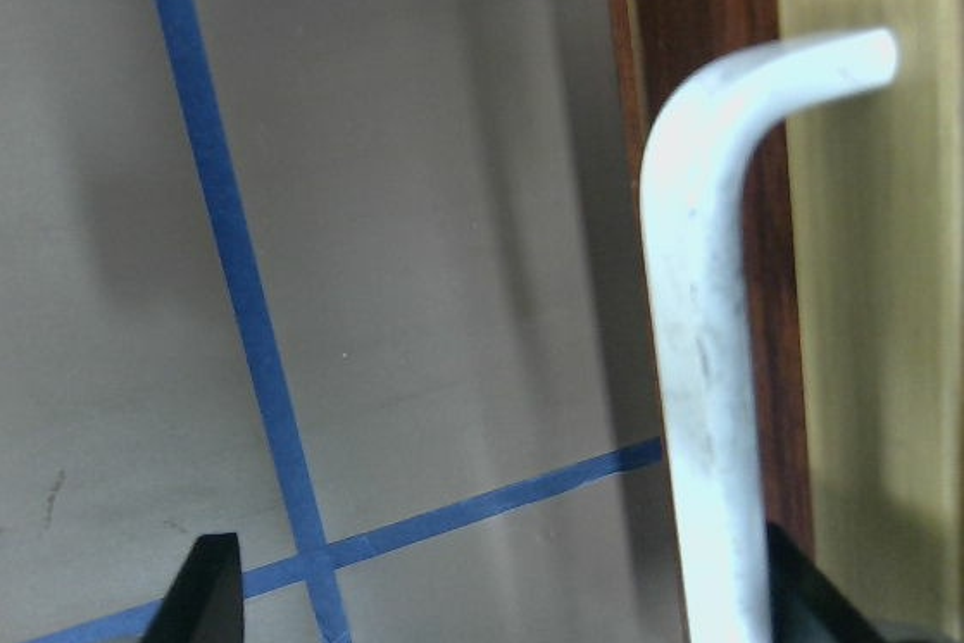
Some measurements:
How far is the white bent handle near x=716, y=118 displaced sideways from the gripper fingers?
I'd say 1.3 inches right.

